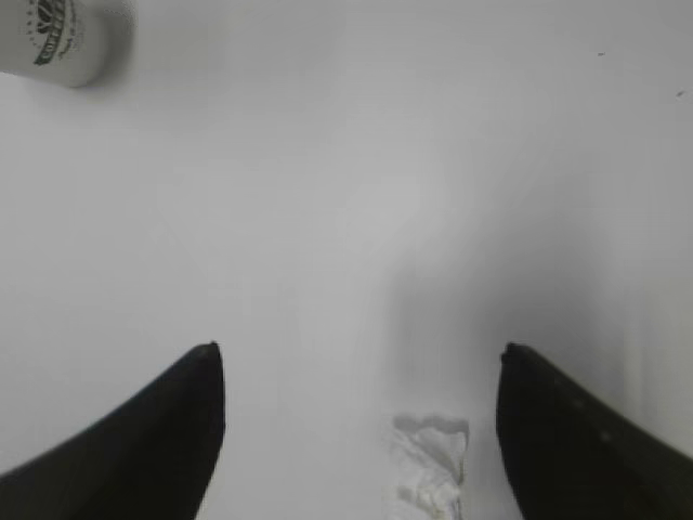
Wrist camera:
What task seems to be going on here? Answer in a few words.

Possibly picking up crumpled white material

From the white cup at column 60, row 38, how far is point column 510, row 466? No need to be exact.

360 millimeters.

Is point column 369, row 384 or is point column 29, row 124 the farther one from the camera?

Point column 29, row 124.

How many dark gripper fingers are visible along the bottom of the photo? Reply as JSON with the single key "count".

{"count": 2}

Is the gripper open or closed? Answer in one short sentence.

The gripper is open.

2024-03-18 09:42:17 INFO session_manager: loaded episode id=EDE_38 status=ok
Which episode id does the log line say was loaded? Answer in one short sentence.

The loaded episode id is EDE_38.

